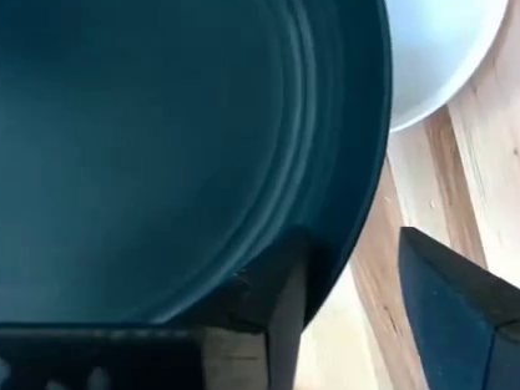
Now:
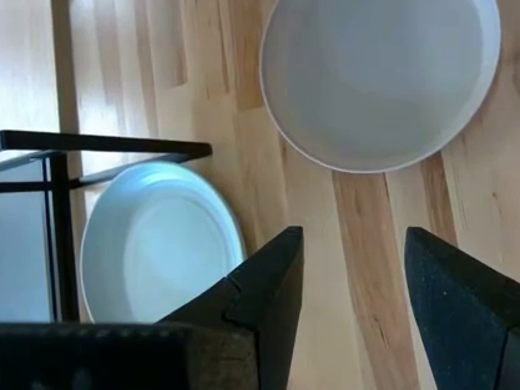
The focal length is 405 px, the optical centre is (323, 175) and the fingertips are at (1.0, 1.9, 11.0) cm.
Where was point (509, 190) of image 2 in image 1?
out of view
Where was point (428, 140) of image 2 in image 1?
[431, 93]
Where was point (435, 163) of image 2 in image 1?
[441, 120]
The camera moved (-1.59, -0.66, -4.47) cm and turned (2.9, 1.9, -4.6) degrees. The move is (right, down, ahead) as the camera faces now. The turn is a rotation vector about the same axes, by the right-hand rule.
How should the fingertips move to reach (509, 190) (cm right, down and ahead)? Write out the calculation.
Match in image 1: out of view, so can't triangulate
Depth by eye ~ 27.9 cm
Right of the camera = (x - centre x) * depth / focal length = (509 - 323) * 27.9 / 405 = 12.8 cm
Down from the camera = (y - centre y) * depth / focal length = (190 - 175) * 27.9 / 405 = 1.0 cm
Offset = (right, down, depth) - fingertips = (12.8, 1.0, 27.9) - (1.0, 1.9, 11.0) = (11.8, -0.9, 16.9) cm
Between the fingers? no
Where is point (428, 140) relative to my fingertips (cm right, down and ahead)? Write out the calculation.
Match in image 1: (431, 93)
Lens distortion: small
With the camera's turn undone = (431, 93) rotated by (-2.9, -1.9, 4.6) degrees = (421, 123)
Parallax in y = 123 - 140 = -17 px
Pixels from centre = 123 - 175 = -52 px
Depth = (focal length * move down - pixels from centre * move ahead) / parallax = (405 * (-0.66) - (-52) * (-4.47)) / (-17) = (-267.3 - 232.44) / (-17) = -499.74 / (-17) = 29.4 cm
Right of the camera = (x - centre x) * depth / focal length = (428 - 323) * 29.4 / 405 = 7.6 cm
Down from the camera = (y - centre y) * depth / focal length = (140 - 175) * 29.4 / 405 = -2.5 cm
Offset = (right, down, depth) - fingertips = (7.6, -2.5, 29.4) - (1.0, 1.9, 11.0) = (6.6, -4.4, 18.4) cm
Between the fingers? no
